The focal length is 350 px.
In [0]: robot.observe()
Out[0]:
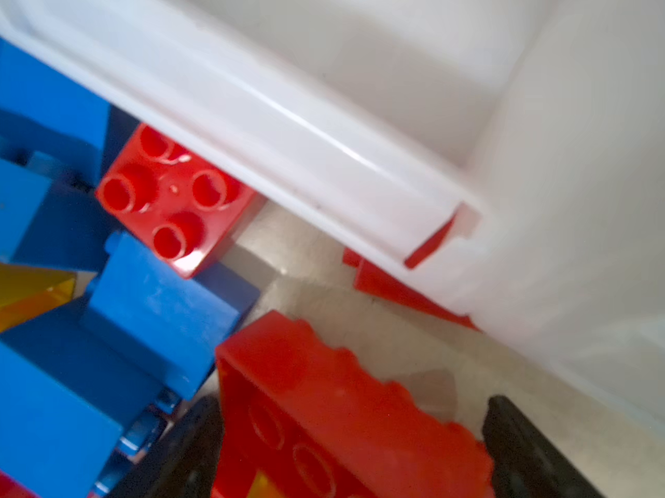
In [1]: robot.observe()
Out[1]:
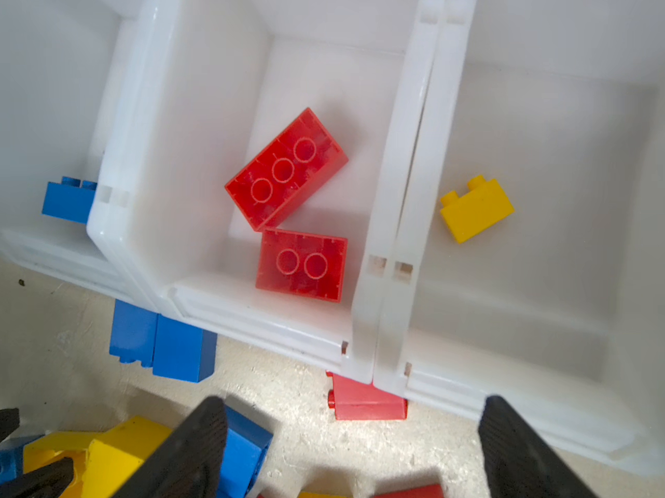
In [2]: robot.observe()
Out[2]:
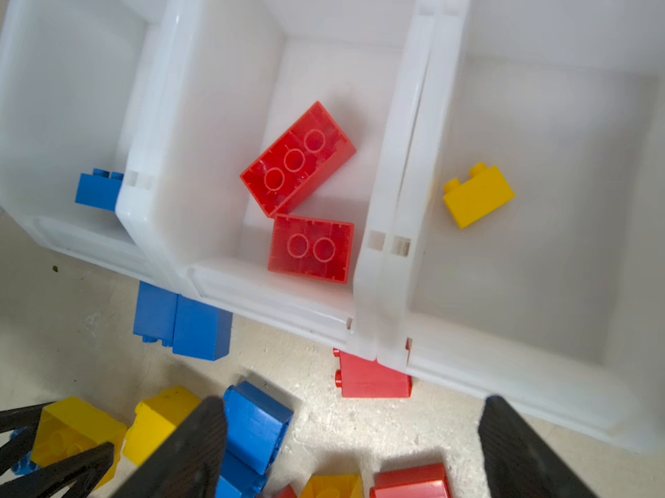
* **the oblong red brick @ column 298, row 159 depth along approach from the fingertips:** 141 mm
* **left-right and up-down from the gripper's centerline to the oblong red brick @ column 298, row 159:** left: 30 mm, up: 24 mm
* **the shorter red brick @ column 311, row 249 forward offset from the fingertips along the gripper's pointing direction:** 111 mm
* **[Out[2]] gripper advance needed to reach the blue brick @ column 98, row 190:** 155 mm
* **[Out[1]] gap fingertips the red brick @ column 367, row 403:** 103 mm
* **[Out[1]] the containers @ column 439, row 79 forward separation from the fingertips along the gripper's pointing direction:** 74 mm
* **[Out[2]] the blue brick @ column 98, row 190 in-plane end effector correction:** left: 165 mm, up: 1 mm
